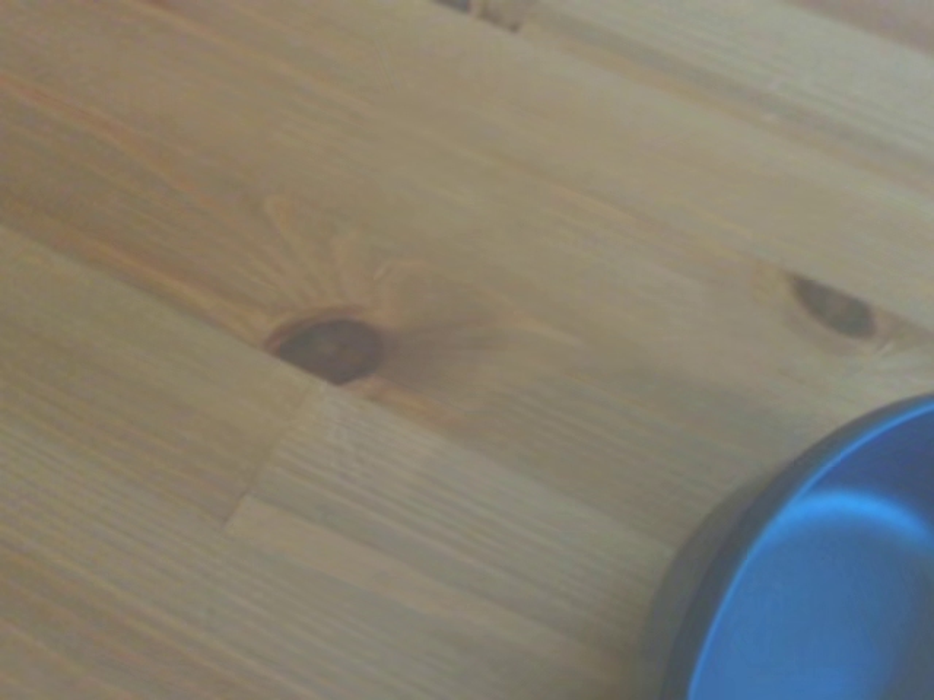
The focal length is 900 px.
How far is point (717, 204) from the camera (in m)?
0.272
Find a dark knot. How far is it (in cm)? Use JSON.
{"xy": [332, 349], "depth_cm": 24.6}
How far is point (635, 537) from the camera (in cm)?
22.5
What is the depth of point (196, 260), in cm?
25.6
